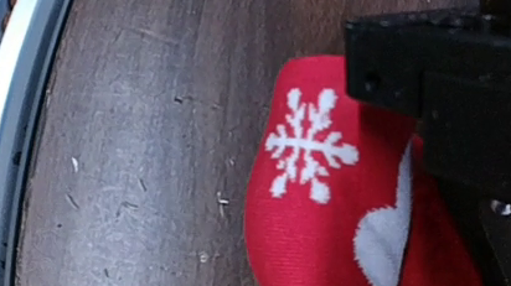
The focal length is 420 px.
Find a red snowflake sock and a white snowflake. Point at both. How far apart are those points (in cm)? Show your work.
Red snowflake sock: at (349, 228), depth ~ 8.3 cm
White snowflake: at (305, 145), depth ~ 8.4 cm
Offset in the image plane ~ 1.9 cm
Depth offset = 8.4 - 8.3 = 0.1 cm
Distance = sqrt(offset in the image plane**2 + depth offset**2) = sqrt(1.9**2 + 0.1**2) = 1.9 cm
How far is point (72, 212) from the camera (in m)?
0.105
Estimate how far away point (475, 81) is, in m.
0.048
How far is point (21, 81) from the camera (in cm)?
11.5
